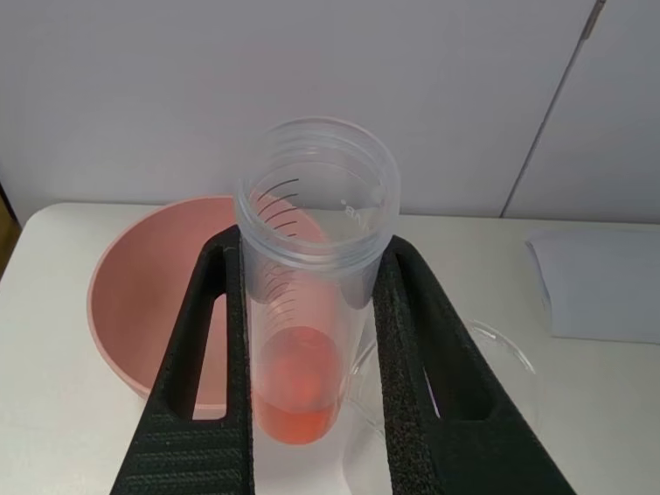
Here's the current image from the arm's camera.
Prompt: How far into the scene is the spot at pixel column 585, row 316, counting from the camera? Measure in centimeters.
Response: Roughly 41.6 centimeters.

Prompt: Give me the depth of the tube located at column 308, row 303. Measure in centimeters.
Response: 11.7 centimeters, roughly.

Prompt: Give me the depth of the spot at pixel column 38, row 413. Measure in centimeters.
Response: About 33.0 centimeters.

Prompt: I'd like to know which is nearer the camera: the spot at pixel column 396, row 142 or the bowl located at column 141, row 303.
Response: The bowl located at column 141, row 303 is in front.

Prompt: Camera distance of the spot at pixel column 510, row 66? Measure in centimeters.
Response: Estimated at 38.1 centimeters.

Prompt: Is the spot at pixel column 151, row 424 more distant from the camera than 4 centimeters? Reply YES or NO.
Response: YES

